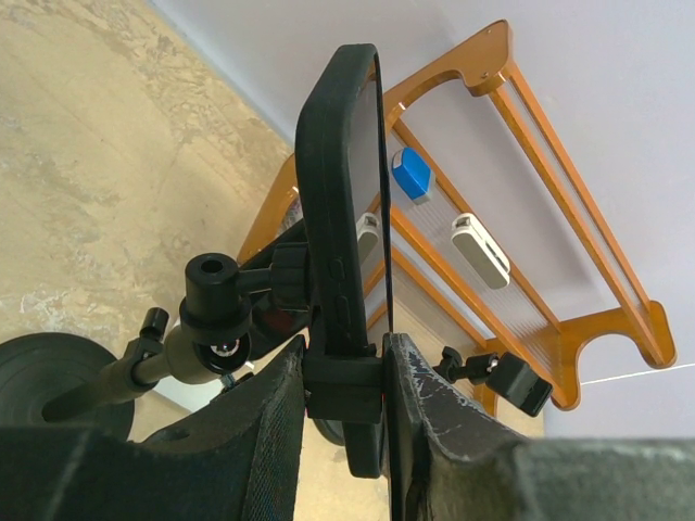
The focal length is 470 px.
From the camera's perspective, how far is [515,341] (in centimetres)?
57.8

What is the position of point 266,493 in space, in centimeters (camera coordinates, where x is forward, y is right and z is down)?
(7.0, -1.2, 3.5)

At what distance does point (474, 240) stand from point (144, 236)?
342 millimetres

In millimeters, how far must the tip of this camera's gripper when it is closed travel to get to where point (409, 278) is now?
584

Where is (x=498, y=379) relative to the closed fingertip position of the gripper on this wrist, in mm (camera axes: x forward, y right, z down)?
(234, 125, 73)

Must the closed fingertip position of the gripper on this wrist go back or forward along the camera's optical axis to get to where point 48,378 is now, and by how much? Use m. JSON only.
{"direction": "forward", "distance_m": 0.176}

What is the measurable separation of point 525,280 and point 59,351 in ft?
1.895

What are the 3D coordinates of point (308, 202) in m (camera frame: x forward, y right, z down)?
(0.100, -0.008, -0.012)

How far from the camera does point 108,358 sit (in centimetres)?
36.0

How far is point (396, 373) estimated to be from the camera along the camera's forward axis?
111 millimetres

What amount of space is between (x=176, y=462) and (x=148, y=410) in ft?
1.252

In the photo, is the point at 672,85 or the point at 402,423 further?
the point at 672,85

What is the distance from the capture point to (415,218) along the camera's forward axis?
1.629 feet

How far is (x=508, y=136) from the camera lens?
1.806 feet

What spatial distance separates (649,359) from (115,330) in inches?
25.09

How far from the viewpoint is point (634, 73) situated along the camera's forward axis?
0.472 m

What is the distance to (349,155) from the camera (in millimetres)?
97

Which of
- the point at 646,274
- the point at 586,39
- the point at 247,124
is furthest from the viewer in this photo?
the point at 646,274

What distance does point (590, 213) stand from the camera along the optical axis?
0.549 metres

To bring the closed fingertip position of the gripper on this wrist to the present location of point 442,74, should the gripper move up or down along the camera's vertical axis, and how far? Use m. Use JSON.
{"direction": "up", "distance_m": 0.203}

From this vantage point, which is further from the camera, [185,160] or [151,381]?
[185,160]

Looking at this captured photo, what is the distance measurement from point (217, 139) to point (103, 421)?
0.313 m

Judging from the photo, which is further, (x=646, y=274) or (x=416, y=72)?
(x=646, y=274)

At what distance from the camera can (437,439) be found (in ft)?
0.230

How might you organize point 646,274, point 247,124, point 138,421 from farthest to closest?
point 646,274, point 247,124, point 138,421

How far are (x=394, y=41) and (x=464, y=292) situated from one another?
0.937 feet

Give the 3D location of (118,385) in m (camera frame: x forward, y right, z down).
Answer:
(0.232, -0.110, 0.061)
